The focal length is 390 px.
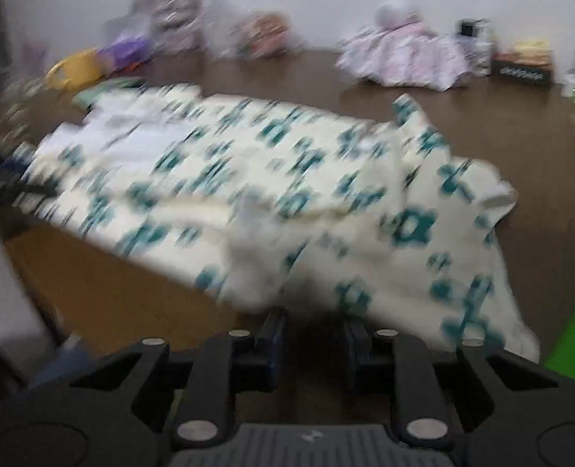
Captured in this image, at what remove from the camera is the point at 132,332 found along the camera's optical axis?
0.194m

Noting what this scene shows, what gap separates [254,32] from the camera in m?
0.779

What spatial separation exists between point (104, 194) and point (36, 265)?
0.086m

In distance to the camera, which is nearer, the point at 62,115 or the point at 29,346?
the point at 62,115

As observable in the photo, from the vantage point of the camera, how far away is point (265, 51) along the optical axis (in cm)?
79.8

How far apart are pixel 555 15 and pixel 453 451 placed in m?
0.791

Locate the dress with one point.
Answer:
(314,202)

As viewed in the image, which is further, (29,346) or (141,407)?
(29,346)

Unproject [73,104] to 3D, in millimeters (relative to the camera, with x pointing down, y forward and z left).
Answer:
(-257, 688, 443)

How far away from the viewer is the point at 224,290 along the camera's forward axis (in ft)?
0.679

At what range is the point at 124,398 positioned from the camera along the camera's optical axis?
65 mm

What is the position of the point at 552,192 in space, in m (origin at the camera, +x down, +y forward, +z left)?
(-0.034, 0.274, -0.220)

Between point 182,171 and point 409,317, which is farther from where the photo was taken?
point 182,171

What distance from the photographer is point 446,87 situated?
0.506 m

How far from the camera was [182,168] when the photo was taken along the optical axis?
331 millimetres

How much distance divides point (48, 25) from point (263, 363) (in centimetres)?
241.2

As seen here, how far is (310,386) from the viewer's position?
0.147 metres

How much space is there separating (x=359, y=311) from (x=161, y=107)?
39.5cm
